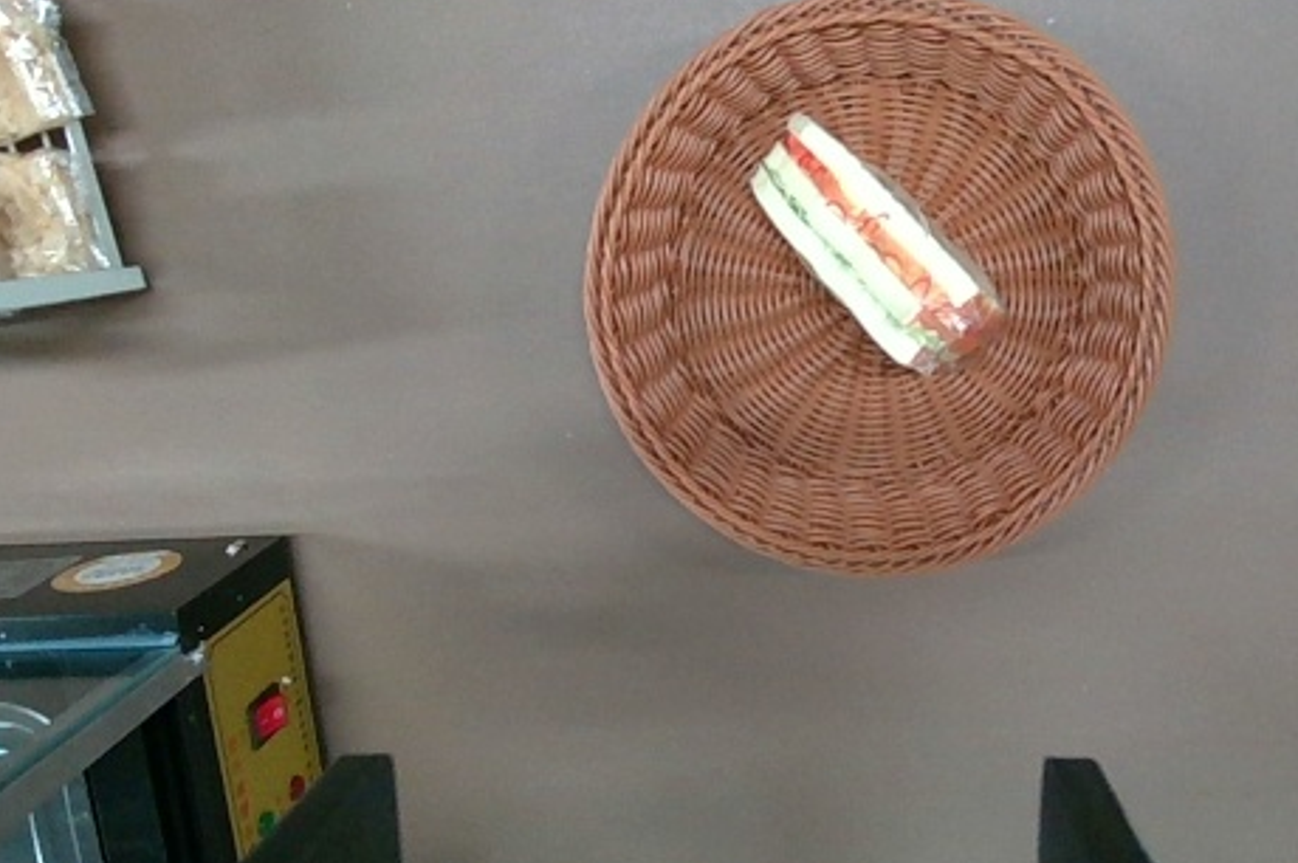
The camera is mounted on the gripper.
(1) For a product photo, which of the sandwich @ x=873, y=246 or the basket @ x=746, y=441 would need the bigger light tent?
Solution: the basket
(2) If the photo were flipped horizontally, which side would the sandwich @ x=873, y=246 be on, left or right?
Solution: left
(3) In a smallest-to-largest lineup, would putting the basket @ x=746, y=441 before the sandwich @ x=873, y=246 be a mistake?
Solution: yes
